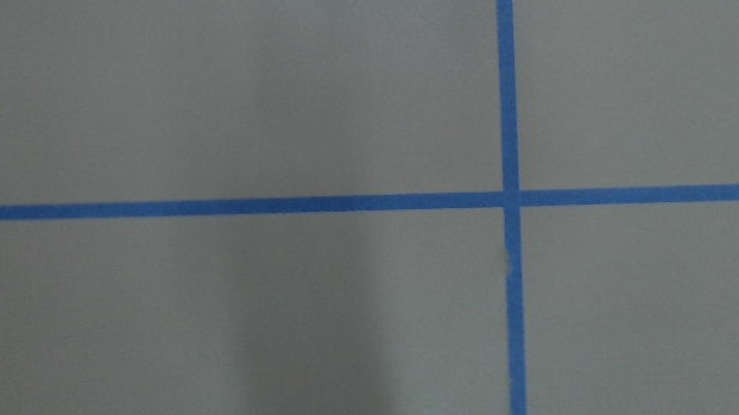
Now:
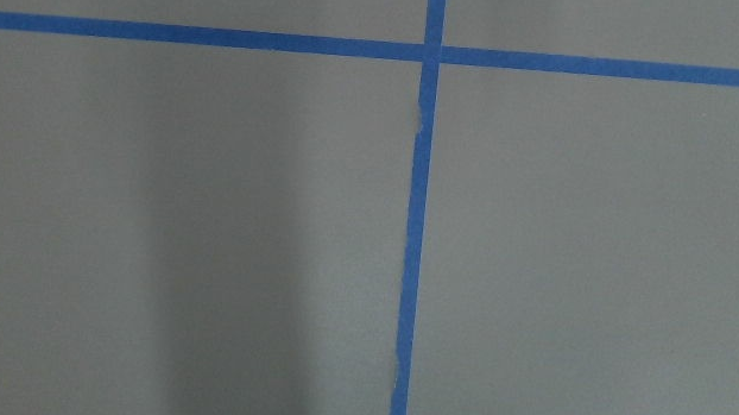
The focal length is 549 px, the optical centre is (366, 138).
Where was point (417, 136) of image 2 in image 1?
[508, 277]
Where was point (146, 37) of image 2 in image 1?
[251, 209]
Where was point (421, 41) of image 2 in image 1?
[500, 188]
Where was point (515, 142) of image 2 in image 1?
[602, 274]
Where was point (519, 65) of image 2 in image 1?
[595, 202]
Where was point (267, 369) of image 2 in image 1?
out of view
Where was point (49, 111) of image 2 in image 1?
[166, 284]
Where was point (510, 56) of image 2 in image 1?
[585, 194]
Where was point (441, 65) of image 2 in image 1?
[522, 209]
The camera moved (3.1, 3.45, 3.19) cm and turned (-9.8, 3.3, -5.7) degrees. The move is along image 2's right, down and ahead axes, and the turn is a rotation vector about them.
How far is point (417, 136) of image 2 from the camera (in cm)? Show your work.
Match in image 1: (508, 277)
Lens distortion: small
Corrected for the turn = (508, 277) rotated by (9.8, -3.3, 5.7) degrees = (462, 191)
Disparity in y = 191 - 136 = 55 px
Pixels from centre = 191 - 138 = 53 px
Depth = (focal length × move down - pixels from centre × move ahead) / disparity = (549 × 3.45 - 53 × 3.19) / 55 = (1894.05 - 169.07) / 55 = 1724.98 / 55 = 31.4 cm
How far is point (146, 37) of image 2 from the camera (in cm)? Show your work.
Match in image 1: (251, 209)
Lens distortion: small
Corrected for the turn = (251, 209) rotated by (9.8, -3.3, 5.7) degrees = (216, 102)
Disparity in x = 216 - 146 = 70 px
Pixels from centre = 216 - 366 = -150 px
Depth = (focal length × move right - pixels from centre × move ahead) / disparity = (549 × 3.1 - (-150) × 3.19) / 70 = (1701.9 - (-478.5)) / 70 = 2180.4 / 70 = 31.1 cm
